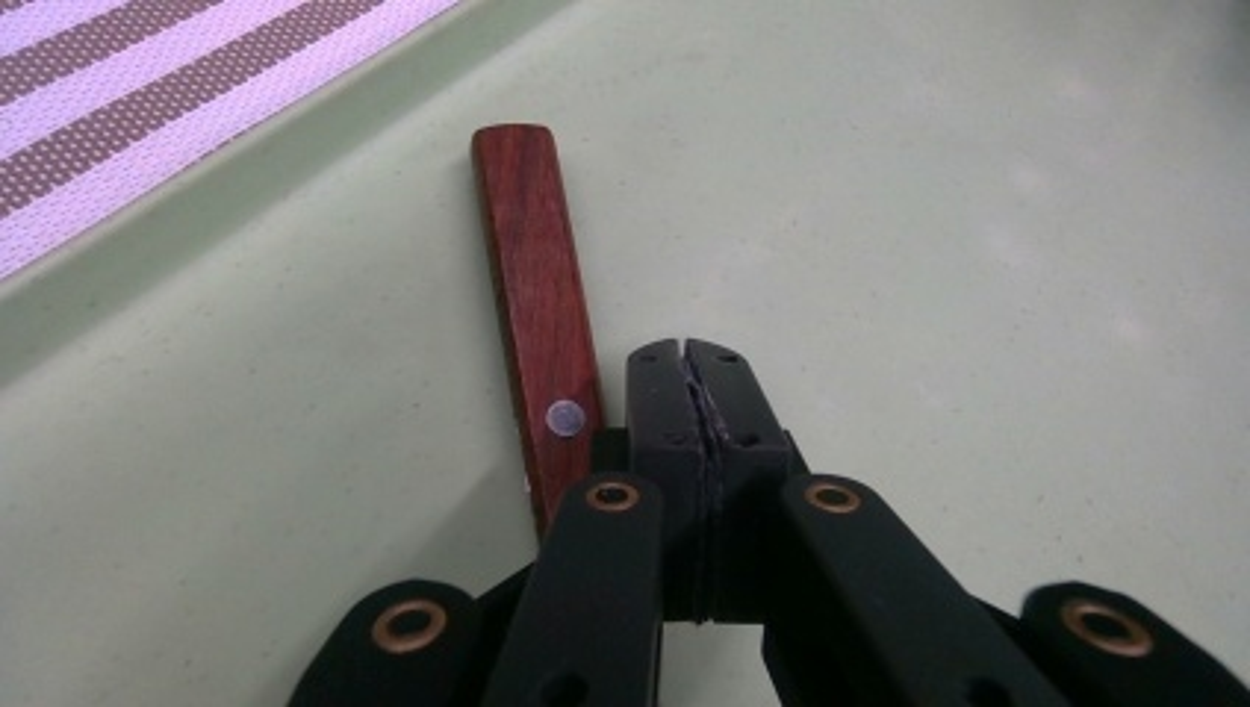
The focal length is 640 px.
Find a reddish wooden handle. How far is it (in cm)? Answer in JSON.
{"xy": [540, 301], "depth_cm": 11.3}
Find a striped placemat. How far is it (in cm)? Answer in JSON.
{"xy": [140, 81], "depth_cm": 13.2}
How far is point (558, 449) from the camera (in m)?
0.096
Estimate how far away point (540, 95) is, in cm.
14.5
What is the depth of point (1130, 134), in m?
0.178
